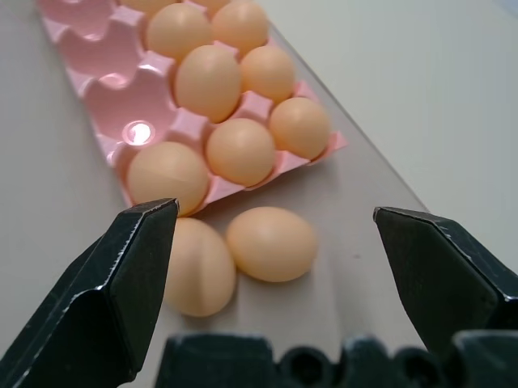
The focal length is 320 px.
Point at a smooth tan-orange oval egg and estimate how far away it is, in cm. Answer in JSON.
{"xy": [200, 283], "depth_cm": 13.9}
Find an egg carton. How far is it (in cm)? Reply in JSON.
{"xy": [133, 84], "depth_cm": 18.4}
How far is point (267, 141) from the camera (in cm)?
17.0
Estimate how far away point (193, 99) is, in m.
0.184
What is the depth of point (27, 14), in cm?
23.7
